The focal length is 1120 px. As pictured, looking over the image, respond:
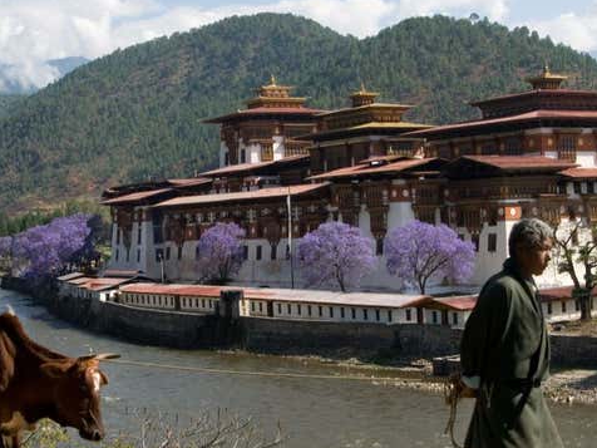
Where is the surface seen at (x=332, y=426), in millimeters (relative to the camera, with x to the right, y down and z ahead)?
(1177, 6888, 38163)

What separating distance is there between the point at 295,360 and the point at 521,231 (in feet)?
152

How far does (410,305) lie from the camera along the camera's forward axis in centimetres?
5375

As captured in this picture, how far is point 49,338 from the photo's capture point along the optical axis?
230 ft

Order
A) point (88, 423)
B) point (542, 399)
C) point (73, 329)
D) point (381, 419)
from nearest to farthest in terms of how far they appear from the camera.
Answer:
point (542, 399) < point (88, 423) < point (381, 419) < point (73, 329)

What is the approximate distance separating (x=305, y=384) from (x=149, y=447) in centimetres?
1794

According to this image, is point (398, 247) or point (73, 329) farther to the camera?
point (73, 329)

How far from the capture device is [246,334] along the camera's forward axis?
61.2 metres

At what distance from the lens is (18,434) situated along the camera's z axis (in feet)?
43.1

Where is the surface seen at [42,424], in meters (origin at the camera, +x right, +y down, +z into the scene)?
(-5.02, 3.93, 21.93)

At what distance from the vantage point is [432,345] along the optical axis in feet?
170

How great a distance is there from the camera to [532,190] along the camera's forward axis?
206ft

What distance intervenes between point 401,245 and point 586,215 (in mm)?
11397

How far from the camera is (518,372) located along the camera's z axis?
9.97 meters

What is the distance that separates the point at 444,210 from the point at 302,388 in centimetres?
2292

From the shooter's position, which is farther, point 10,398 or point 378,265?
point 378,265

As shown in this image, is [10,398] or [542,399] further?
[10,398]

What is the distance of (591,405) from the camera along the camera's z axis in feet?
134

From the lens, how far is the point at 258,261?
3122 inches

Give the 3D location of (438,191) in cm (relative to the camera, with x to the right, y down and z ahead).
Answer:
(835, -195, 6698)

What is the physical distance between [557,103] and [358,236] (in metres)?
18.2

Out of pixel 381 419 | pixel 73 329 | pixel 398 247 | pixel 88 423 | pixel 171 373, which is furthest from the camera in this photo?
pixel 73 329

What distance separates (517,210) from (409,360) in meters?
14.7
